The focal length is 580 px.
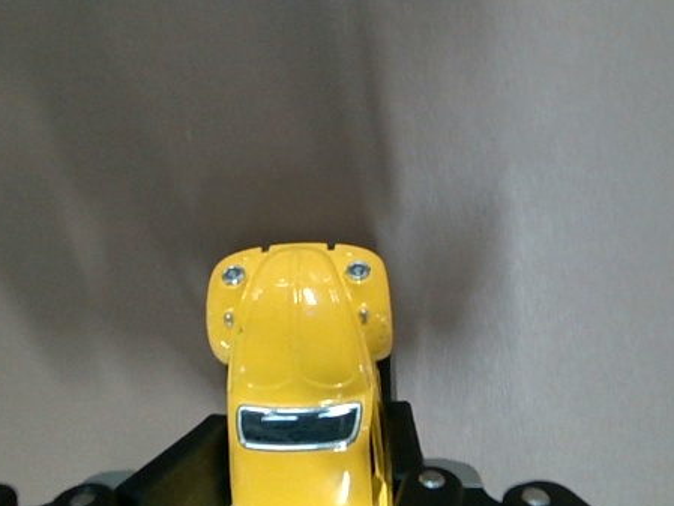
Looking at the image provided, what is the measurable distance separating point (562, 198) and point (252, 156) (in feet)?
0.263

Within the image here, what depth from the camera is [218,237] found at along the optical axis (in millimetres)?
158

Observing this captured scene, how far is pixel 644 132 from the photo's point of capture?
0.140 metres

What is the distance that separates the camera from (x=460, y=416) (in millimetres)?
167

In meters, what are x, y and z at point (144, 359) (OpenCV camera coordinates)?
(-0.055, 0.030, 0.168)

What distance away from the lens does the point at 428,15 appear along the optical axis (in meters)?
0.138

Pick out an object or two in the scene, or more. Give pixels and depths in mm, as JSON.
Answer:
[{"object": "yellow beetle car", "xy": [297, 418], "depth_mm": 133}]

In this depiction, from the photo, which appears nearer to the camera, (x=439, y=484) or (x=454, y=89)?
(x=439, y=484)

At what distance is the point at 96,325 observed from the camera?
6.50 inches

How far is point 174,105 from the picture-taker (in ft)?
0.485

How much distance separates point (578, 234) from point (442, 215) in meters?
0.035

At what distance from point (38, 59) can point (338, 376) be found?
11.0 centimetres

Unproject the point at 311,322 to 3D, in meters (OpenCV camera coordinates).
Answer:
(-0.006, 0.016, 0.135)

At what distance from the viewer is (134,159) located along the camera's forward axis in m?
0.153

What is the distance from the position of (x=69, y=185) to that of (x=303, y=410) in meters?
0.087

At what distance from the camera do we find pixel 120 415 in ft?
0.567

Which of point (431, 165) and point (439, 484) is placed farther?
point (431, 165)

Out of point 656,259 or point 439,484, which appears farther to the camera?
point 656,259
